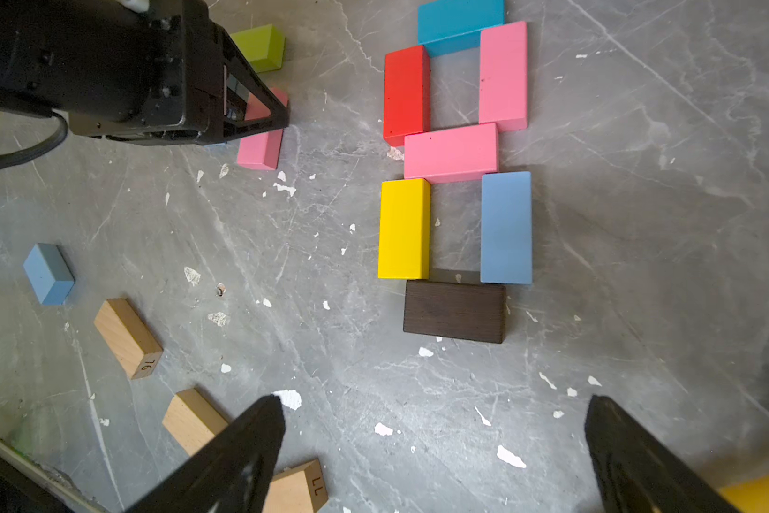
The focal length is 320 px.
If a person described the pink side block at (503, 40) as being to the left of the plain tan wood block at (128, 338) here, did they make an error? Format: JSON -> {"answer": "yes"}
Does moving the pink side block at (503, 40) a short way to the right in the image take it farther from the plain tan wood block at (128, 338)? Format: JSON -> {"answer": "yes"}
